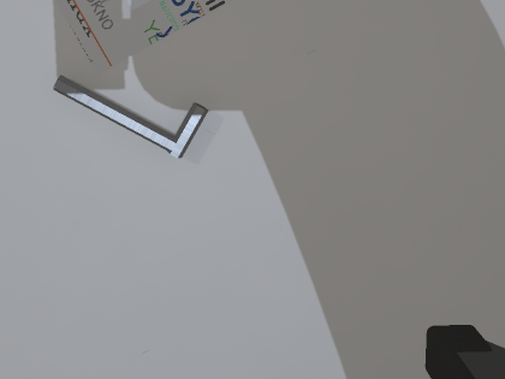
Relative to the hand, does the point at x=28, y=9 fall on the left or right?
Relative to my fingers, the point at x=28, y=9 is on my left.

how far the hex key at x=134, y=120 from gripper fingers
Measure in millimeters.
From the fingertips, the distance to the hex key at x=134, y=120 comes to 243 millimeters.

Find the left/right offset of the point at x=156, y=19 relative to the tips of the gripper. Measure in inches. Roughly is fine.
The side offset from the fingertips to the point at x=156, y=19 works out to 1 inch to the left.

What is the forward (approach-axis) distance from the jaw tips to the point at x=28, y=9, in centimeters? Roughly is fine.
Along the gripper's pointing direction, the point at x=28, y=9 lies ahead of the fingertips by 25 centimeters.

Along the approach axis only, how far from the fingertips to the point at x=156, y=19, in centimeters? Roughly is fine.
Depth-wise, along the approach, the point at x=156, y=19 lies in front of the fingers by 25 centimeters.

